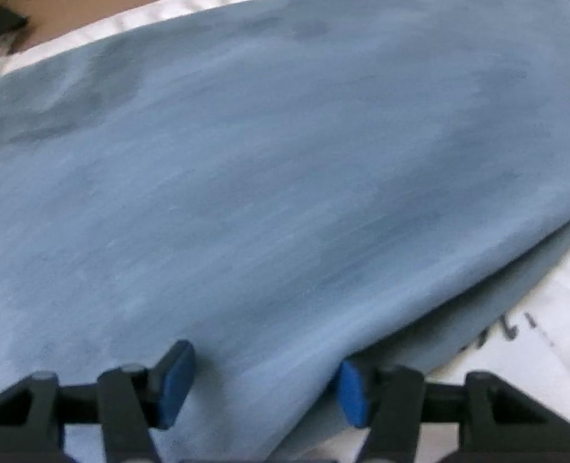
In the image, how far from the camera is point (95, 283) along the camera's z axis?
0.164 m

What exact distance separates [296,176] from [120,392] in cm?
13.1

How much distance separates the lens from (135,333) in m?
0.153

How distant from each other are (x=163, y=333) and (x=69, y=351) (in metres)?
0.042

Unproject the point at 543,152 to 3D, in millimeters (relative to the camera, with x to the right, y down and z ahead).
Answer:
(151, -47, 205)

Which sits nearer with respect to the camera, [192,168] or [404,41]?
[192,168]

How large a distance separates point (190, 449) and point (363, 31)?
0.262m

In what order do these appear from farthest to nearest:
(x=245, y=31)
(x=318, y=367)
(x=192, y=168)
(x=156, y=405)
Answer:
1. (x=245, y=31)
2. (x=192, y=168)
3. (x=318, y=367)
4. (x=156, y=405)

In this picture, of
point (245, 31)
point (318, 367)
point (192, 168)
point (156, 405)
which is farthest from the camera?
point (245, 31)

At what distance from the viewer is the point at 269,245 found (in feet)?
0.561

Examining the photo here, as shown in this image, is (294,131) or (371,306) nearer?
(371,306)

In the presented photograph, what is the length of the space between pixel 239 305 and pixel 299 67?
0.149 m

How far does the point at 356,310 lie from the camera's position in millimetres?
152

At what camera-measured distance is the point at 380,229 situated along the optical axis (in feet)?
0.584

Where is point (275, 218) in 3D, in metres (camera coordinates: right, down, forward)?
(-0.004, -0.006, 0.179)

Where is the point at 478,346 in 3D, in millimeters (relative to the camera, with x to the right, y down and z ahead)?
(82, 47, 158)

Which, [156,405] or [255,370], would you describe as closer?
[156,405]

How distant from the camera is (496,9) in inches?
10.94

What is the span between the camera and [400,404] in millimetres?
82

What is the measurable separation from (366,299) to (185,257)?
0.247 ft

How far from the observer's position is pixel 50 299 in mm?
159

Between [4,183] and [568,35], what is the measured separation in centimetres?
43.2

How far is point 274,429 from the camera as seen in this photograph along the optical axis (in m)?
0.128
